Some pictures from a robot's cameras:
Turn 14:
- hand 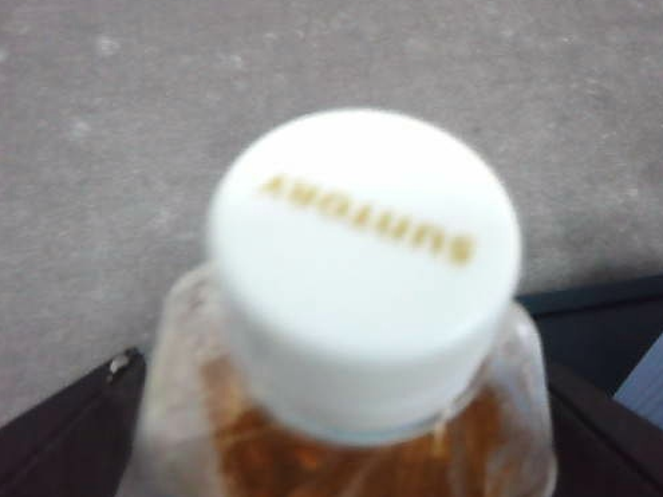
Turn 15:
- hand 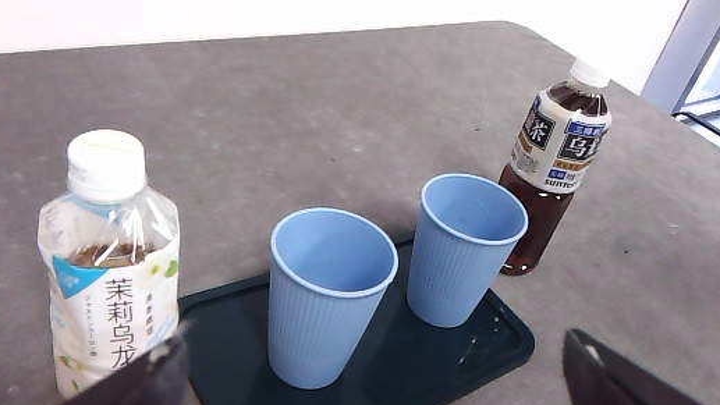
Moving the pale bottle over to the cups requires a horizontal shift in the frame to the right.
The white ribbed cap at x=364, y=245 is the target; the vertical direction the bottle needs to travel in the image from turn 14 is up.
